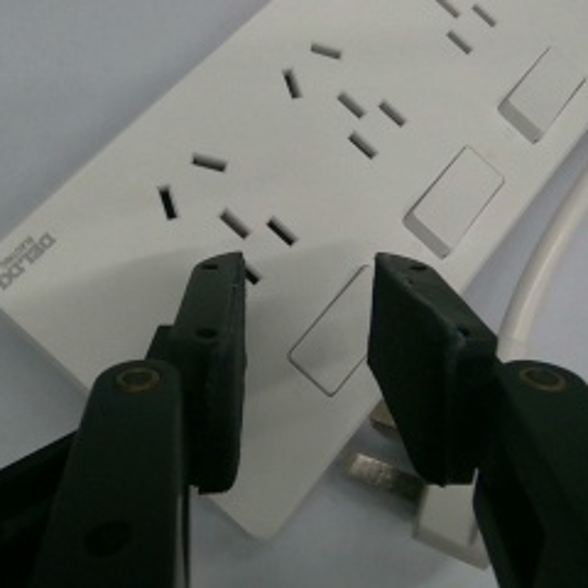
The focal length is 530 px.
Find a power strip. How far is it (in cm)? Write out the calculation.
Position in the image: (373, 126)
Edges: (217, 53), (472, 275)
Apparent size = sqrt((472 - 217)^2 + (275 - 53)^2) = 338 px
Physical size ≈ 8.3 cm
Depth = focal length * physical size / apparent size = 530 * 8.3 / 338 = 13.0 cm
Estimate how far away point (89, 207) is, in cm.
11.6
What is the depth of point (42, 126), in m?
0.142
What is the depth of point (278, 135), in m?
0.127
